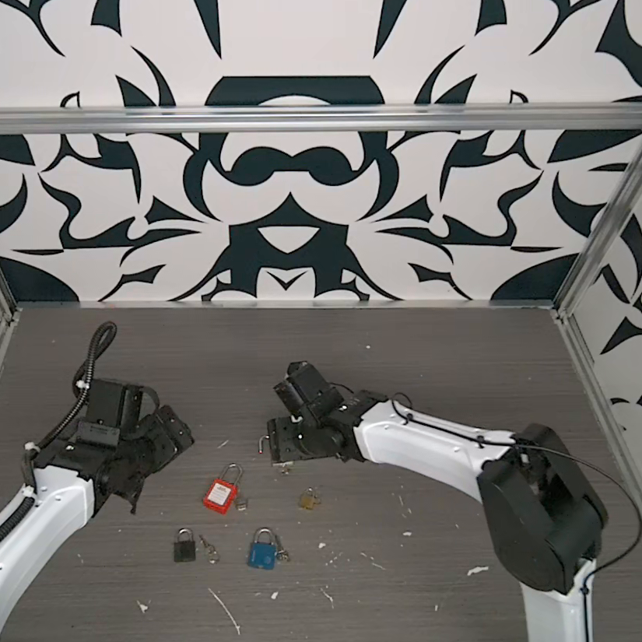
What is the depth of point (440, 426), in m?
0.621
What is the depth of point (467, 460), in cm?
56.4
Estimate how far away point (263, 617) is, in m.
0.849
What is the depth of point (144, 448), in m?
0.760
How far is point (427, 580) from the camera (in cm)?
88.3
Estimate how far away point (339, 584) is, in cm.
87.6
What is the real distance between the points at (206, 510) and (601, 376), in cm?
83.5
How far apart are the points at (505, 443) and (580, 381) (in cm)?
71.9
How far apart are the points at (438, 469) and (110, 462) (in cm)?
34.6
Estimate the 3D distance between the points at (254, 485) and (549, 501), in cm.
51.3
